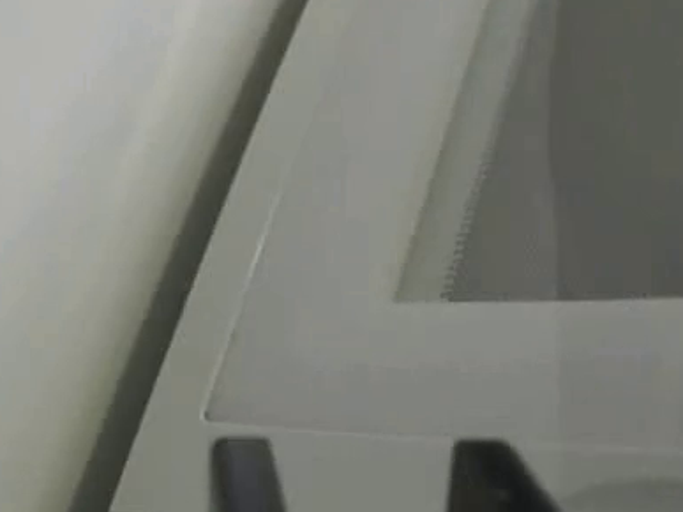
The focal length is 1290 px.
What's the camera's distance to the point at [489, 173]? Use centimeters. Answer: Somewhere near 38.0cm.
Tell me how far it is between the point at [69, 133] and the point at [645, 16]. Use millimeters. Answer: My estimate is 184mm.
